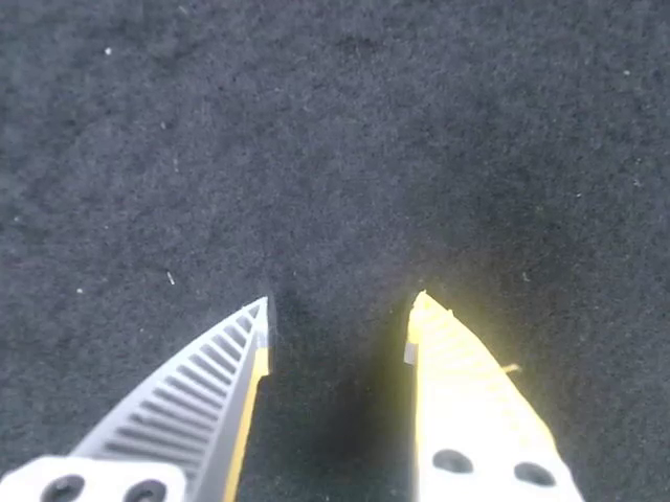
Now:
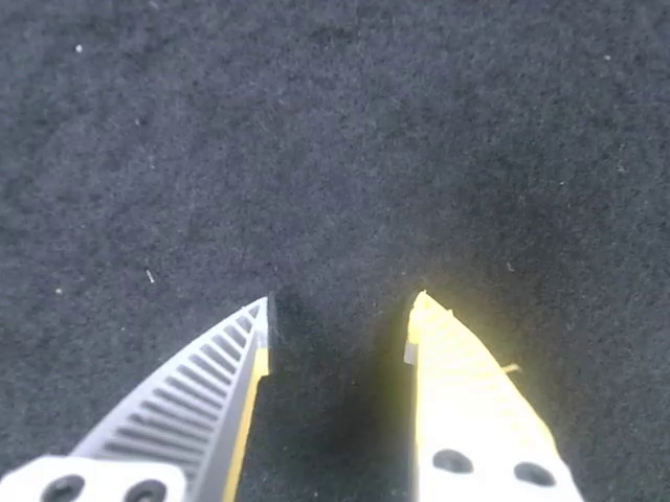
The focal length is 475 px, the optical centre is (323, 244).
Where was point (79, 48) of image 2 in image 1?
[108, 51]
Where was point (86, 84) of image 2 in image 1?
[114, 86]
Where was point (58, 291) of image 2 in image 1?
[79, 291]
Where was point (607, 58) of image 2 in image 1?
[627, 73]
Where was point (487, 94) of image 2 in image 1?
[508, 106]
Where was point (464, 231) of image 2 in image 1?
[481, 241]
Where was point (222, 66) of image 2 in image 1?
[249, 72]
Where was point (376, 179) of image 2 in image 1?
[396, 187]
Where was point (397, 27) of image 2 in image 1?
[421, 38]
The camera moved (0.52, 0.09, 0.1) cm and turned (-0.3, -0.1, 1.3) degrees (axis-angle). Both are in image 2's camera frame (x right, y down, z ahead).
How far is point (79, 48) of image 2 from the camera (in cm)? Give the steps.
In image 1: (108, 51)
Lens distortion: small
With the camera's turn undone = (108, 51) rotated by (0.3, 0.1, -1.3) degrees = (104, 53)
Disparity in x = 104 - 79 = 25 px
Pixels from centre = 104 - 323 = -219 px
Depth = (focal length × move right - pixels from centre × move ahead) / disparity = (475 × 0.52 - (-219) × 0.1) / 25 = (247 - (-21.9)) / 25 = 268.9 / 25 = 10.8 cm
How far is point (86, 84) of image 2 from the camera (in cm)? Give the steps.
In image 1: (114, 86)
Lens distortion: small
With the camera's turn undone = (114, 86) rotated by (0.3, 0.1, -1.3) degrees = (111, 88)
Disparity in x = 111 - 86 = 25 px
Pixels from centre = 111 - 323 = -212 px
Depth = (focal length × move right - pixels from centre × move ahead) / disparity = (475 × 0.52 - (-212) × 0.1) / 25 = (247 - (-21.2)) / 25 = 268.2 / 25 = 10.7 cm
